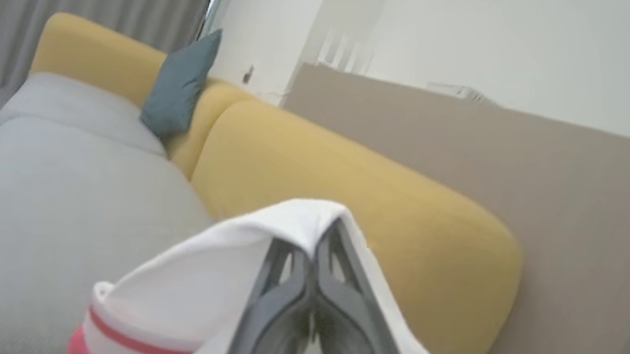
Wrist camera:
| deeper of the teal pillow @ (177, 84) and the spot at (74, 304) | teal pillow @ (177, 84) |
| farther of the spot at (82, 6) and the spot at (203, 125) | spot at (82, 6) |
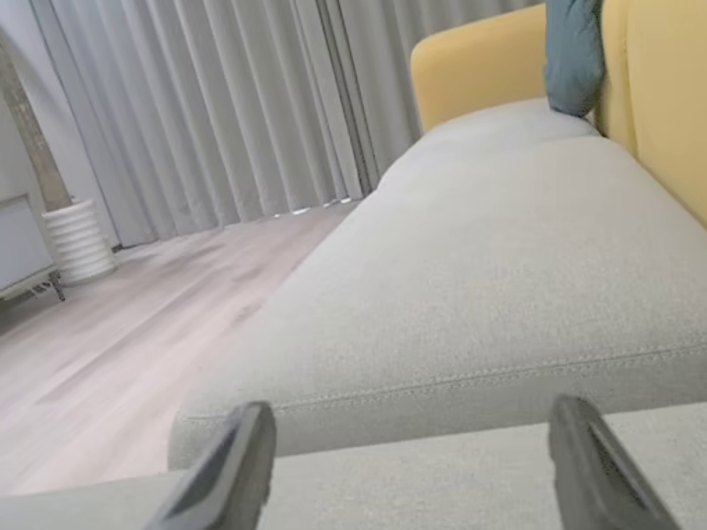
| deeper of the grey sofa seat @ (484, 271) and the spot at (475, 87) | spot at (475, 87) |
| farther of the spot at (360, 288) and the spot at (51, 302) | spot at (51, 302) |
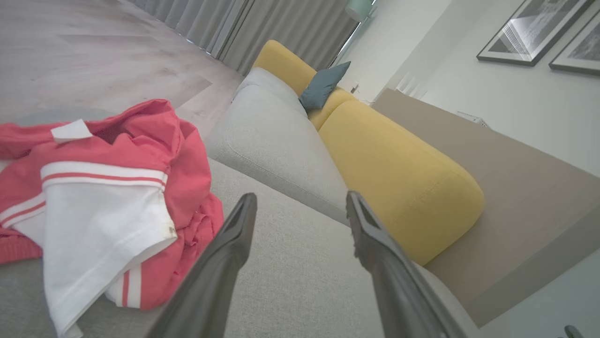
| deeper of the garment @ (98, 196) and the spot at (547, 98) | spot at (547, 98) |
| farther of the teal pillow @ (324, 84) and the spot at (63, 88) | teal pillow @ (324, 84) |
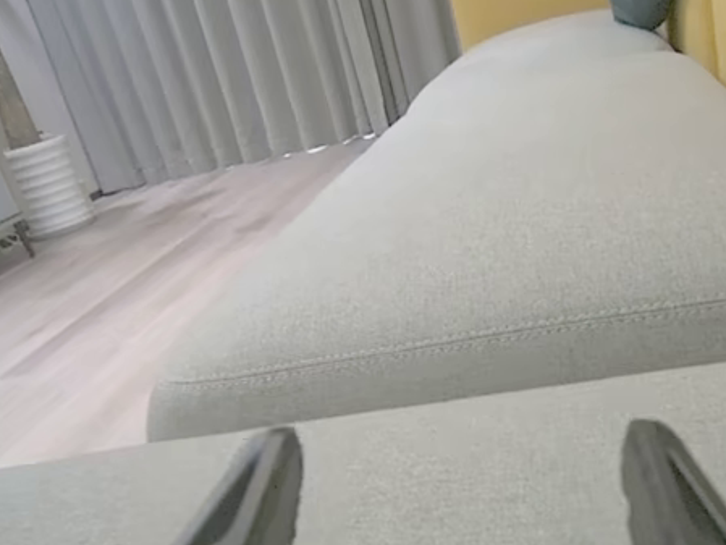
| deeper of the spot at (469, 529) and the spot at (594, 186) | spot at (594, 186) |
| farther of the spot at (178, 495) and the spot at (26, 214) | spot at (26, 214) |
